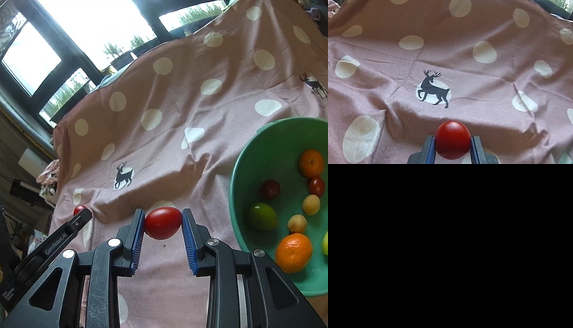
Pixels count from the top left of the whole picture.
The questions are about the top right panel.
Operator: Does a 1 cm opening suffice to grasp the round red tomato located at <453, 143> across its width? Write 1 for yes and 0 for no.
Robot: 0
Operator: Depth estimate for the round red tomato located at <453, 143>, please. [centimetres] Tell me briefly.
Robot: Roughly 10.9 cm.
